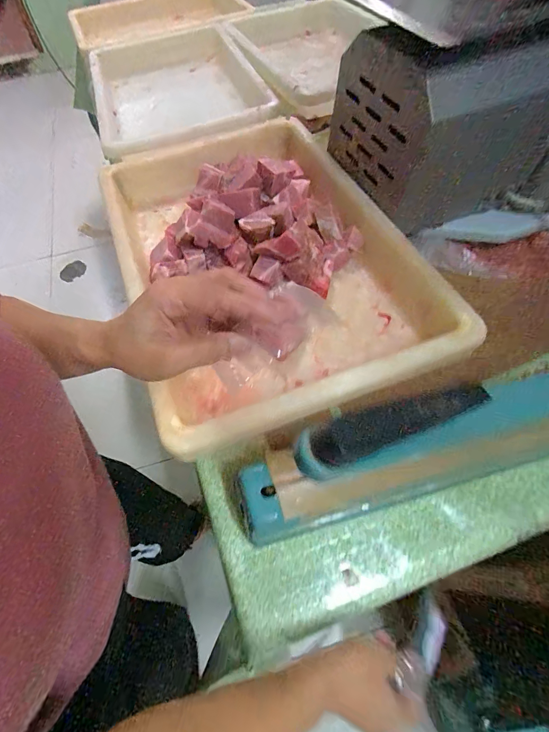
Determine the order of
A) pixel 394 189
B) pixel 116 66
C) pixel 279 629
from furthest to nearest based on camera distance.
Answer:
1. pixel 116 66
2. pixel 394 189
3. pixel 279 629

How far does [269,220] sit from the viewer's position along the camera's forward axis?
54.1 centimetres

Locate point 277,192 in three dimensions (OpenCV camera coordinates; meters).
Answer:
(-0.002, -0.313, 0.601)

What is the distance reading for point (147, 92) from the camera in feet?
3.080

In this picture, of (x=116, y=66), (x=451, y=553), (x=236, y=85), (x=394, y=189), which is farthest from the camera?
(x=116, y=66)

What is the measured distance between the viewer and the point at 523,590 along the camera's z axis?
0.514 metres

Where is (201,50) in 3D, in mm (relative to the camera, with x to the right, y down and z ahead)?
(-233, -974, 982)

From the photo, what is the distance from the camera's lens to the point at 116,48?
1122 mm

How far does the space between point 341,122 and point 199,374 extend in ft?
1.652

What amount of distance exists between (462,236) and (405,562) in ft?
1.693

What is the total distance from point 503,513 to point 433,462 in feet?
0.434

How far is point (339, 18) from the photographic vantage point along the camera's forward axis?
103.5 cm

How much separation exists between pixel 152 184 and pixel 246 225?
269mm

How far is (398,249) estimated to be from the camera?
1.777 ft

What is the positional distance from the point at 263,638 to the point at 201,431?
228 millimetres

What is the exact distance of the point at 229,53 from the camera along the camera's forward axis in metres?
0.929

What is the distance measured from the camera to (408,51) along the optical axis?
1.370ft

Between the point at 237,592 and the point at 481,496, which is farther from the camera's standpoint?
the point at 481,496

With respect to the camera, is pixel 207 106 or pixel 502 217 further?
pixel 207 106

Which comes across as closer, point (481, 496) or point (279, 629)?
point (279, 629)

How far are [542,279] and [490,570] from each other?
456 millimetres

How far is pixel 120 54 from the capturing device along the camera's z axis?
3.682 ft

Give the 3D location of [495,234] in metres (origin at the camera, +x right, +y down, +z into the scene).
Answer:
(0.362, -0.224, 0.617)
